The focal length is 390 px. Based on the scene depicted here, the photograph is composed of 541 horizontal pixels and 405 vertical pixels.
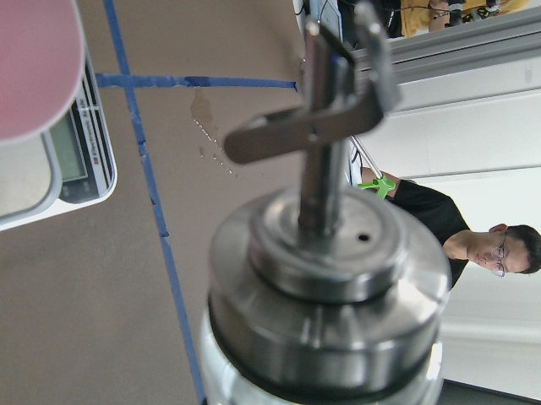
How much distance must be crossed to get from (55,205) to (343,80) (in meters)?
0.185

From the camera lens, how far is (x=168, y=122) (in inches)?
13.55

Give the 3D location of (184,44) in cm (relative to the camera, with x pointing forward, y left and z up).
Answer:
(37.1, 8.2, 14.9)

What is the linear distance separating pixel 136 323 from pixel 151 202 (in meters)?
0.094

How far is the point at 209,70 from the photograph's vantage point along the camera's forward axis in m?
0.404

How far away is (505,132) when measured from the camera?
218.3cm

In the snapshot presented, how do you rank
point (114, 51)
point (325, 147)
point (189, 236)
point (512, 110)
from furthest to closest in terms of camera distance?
point (512, 110), point (189, 236), point (114, 51), point (325, 147)

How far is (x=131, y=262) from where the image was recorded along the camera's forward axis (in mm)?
295

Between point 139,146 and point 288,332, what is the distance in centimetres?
24.2

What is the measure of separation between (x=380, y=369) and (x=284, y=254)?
0.141 feet

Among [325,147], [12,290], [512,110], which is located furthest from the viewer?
[512,110]

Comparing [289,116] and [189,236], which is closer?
[289,116]

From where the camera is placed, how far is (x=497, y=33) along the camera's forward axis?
0.497 m

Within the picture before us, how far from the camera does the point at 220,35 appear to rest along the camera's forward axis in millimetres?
429

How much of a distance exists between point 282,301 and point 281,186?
1.411ft

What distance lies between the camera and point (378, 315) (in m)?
0.113

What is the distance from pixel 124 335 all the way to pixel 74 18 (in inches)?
8.95

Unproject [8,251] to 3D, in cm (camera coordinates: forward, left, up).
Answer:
(21.6, 14.6, -2.8)

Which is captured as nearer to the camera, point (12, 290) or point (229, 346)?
point (229, 346)

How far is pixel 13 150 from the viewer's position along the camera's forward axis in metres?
0.189

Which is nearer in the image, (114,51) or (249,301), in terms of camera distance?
(249,301)

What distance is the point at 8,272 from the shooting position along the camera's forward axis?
0.216 meters

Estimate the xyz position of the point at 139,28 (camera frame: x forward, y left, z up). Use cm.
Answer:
(32.1, 10.8, 14.2)
